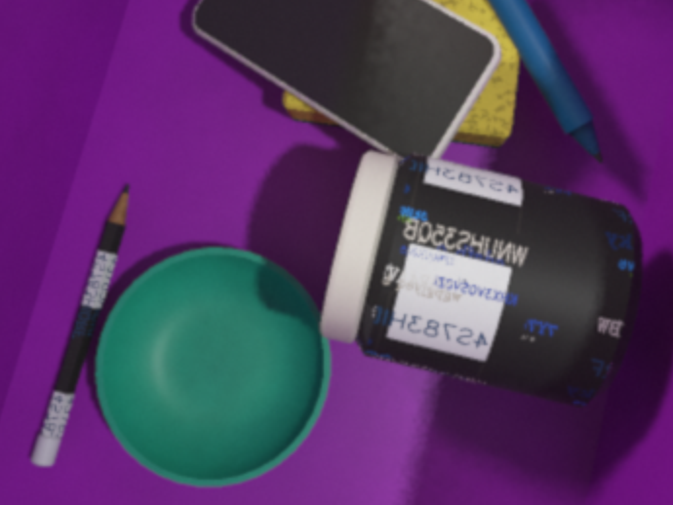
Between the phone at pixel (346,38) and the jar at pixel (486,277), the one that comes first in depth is the jar.
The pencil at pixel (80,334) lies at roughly 443 millimetres from the camera.
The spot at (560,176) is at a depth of 441 millimetres.
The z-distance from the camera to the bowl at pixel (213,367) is 444 millimetres.
